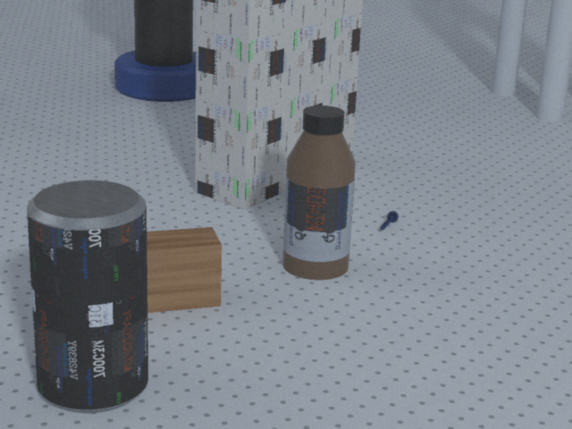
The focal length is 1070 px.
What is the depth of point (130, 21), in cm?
156.5
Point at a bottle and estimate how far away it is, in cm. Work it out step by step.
Position in the image: (319, 197)
Opposite edges: (314, 279), (324, 105)
Size in pixels = √((324 − 314)² + (279 − 105)²) = 174 px
True size ≈ 12.8 cm
Depth = focal length × true size / size in pixels = 1070 × 12.8 / 174 = 78.7 cm
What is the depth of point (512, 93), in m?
1.27
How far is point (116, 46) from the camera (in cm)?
142.4
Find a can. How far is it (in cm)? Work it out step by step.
Position in the image: (89, 294)
Opposite edges: (86, 180), (90, 412)
Size in pixels = √((90 − 86)² + (412 − 180)²) = 232 px
True size ≈ 13.3 cm
Depth = focal length × true size / size in pixels = 1070 × 13.3 / 232 = 61.3 cm
